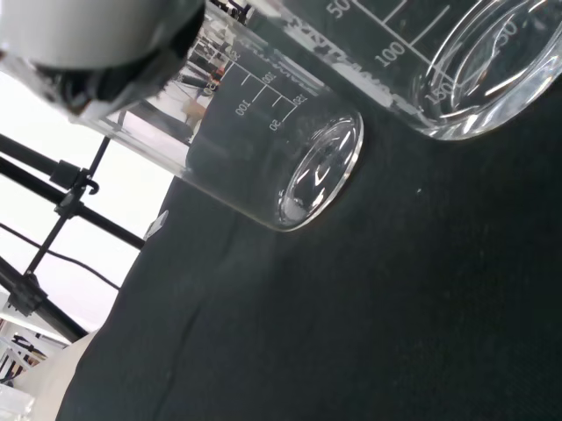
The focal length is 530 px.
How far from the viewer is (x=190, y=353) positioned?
0.247 m

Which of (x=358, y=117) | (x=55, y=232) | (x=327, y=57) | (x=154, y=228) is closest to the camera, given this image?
(x=327, y=57)

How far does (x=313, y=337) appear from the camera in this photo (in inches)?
6.48

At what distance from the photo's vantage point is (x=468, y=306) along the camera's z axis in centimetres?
11.7

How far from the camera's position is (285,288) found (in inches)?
7.82

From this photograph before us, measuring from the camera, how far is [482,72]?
132mm

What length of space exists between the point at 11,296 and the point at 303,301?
1.671ft

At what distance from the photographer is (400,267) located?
5.70 inches

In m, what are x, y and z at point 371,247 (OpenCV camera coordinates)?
(0.027, 0.011, 0.162)

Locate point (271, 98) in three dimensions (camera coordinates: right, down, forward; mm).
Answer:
(-5, -50, 239)

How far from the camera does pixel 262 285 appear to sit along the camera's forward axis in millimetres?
218

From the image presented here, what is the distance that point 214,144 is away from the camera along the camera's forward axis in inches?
8.84

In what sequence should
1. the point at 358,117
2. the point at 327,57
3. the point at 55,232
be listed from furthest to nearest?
the point at 55,232, the point at 358,117, the point at 327,57

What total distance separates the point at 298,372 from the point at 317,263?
0.040 meters

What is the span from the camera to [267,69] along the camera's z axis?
0.226 metres

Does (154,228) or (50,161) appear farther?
(50,161)

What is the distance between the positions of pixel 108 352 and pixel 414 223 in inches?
12.10

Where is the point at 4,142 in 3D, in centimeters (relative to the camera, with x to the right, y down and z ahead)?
(-36.2, -9.0, 70.5)

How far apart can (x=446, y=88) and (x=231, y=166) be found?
11.2cm

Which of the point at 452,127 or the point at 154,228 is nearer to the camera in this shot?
the point at 452,127

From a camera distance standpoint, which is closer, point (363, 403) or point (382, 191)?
point (363, 403)

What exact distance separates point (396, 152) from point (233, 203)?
0.242 feet
